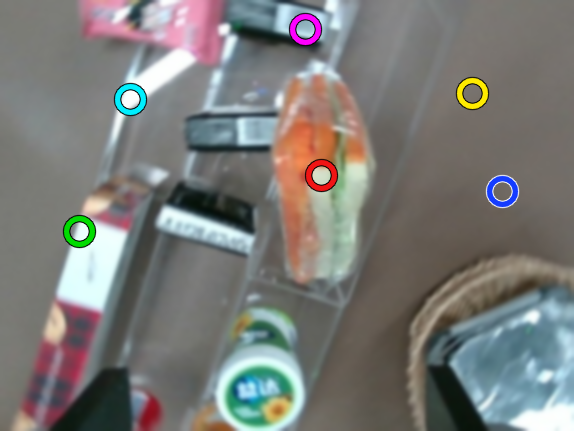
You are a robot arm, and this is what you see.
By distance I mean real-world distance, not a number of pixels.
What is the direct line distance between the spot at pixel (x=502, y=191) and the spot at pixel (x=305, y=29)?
0.297 m
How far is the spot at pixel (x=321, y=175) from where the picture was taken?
0.274 m
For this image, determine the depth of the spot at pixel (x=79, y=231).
0.421 m
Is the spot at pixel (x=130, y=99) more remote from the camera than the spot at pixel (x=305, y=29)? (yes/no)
Yes
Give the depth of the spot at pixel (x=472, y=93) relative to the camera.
0.505 m
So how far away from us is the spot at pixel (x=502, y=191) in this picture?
0.530 m
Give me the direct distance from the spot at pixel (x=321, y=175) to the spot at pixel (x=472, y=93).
0.305 m
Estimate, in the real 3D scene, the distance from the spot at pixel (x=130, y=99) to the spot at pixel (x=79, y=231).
0.154 m
